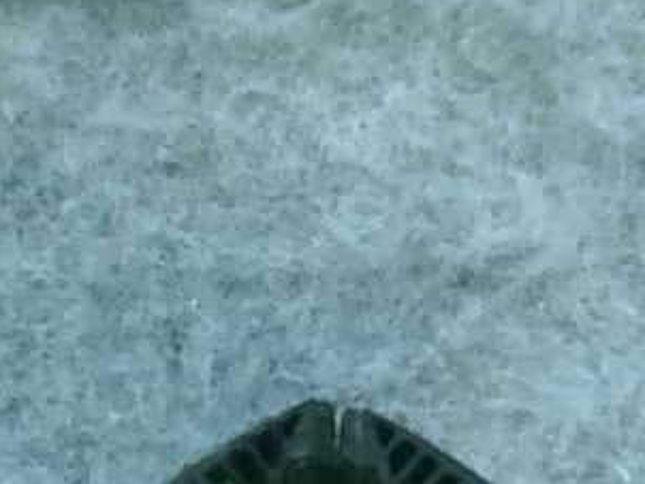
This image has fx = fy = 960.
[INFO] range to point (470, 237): 14.1 cm
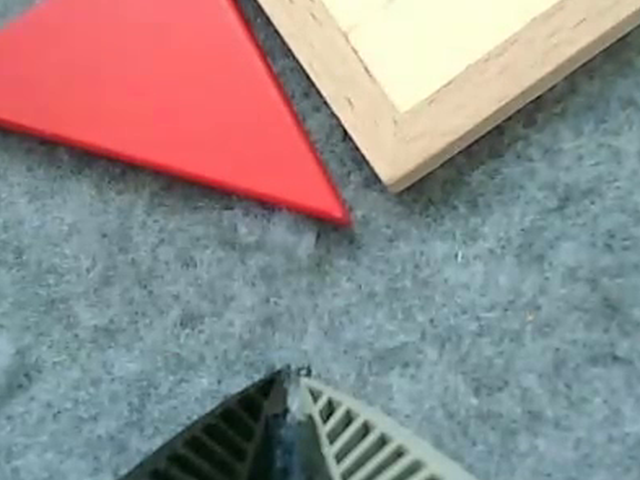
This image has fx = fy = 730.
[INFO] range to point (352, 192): 14.0 cm
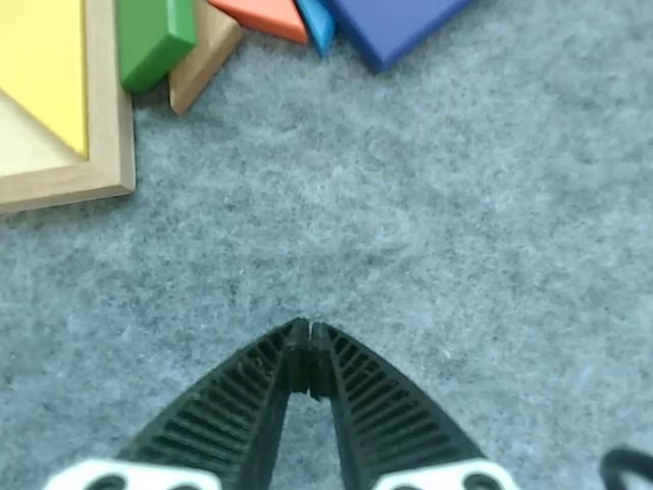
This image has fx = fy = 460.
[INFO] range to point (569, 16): 14.5 cm
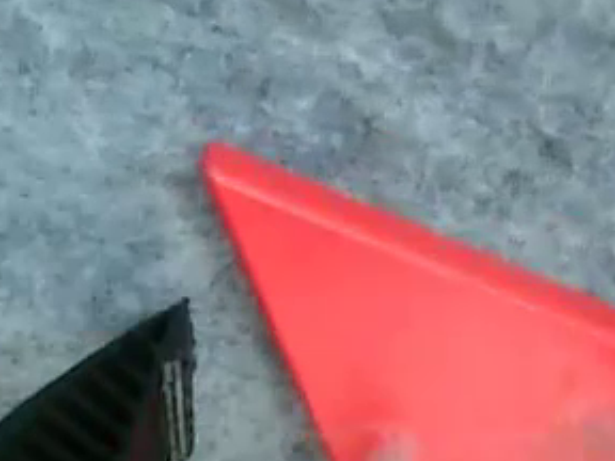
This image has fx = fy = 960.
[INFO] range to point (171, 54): 10.4 cm
